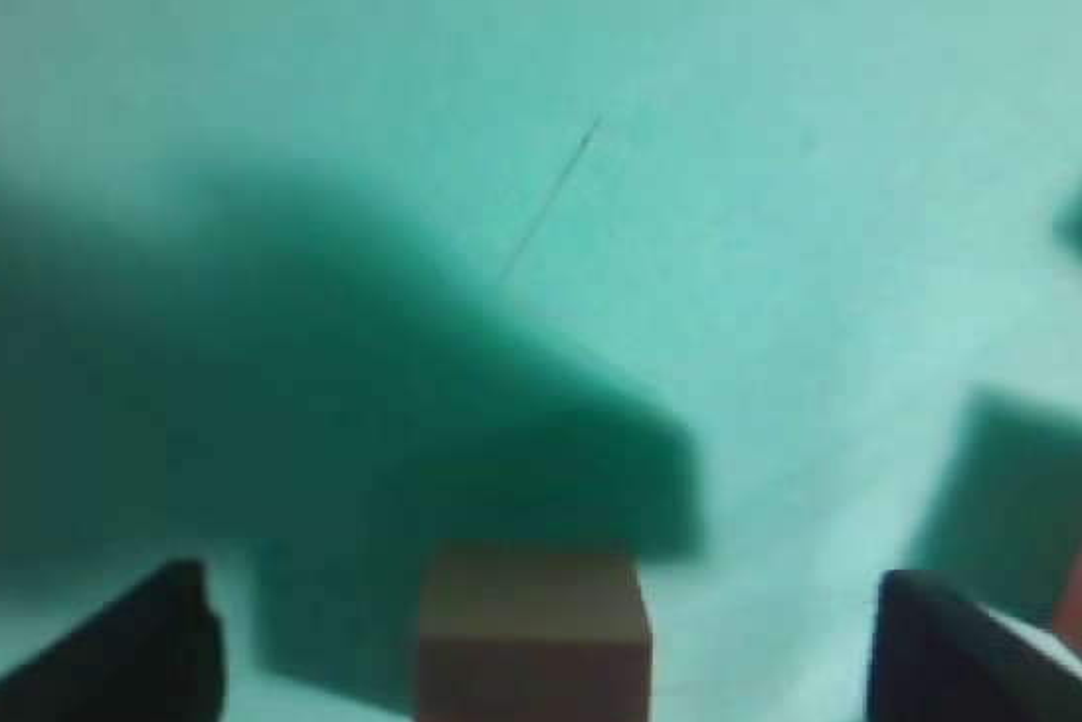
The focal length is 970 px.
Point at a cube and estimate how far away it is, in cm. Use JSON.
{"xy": [535, 635], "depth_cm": 11.7}
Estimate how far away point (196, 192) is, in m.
0.143
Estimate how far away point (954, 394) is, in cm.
15.2
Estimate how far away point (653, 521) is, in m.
0.154
